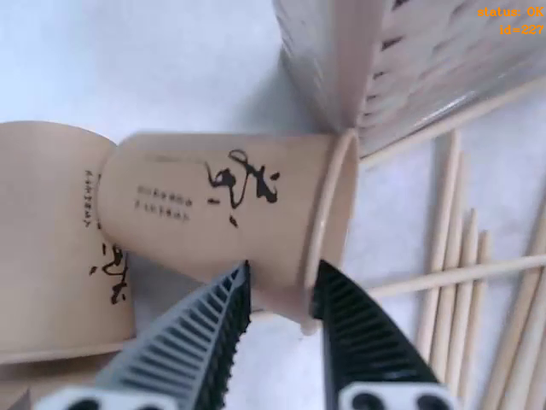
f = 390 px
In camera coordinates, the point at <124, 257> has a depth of 15 centimetres.
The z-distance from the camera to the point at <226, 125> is 18 centimetres.
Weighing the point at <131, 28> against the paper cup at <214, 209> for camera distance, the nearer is the paper cup at <214, 209>.
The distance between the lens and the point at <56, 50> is 19 centimetres.
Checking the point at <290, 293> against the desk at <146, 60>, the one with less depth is the point at <290, 293>.
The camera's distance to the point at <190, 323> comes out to 10 centimetres.
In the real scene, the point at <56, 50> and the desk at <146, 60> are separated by 5 centimetres, point to point.
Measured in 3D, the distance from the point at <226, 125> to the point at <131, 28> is 7 centimetres.
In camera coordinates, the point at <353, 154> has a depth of 15 centimetres.
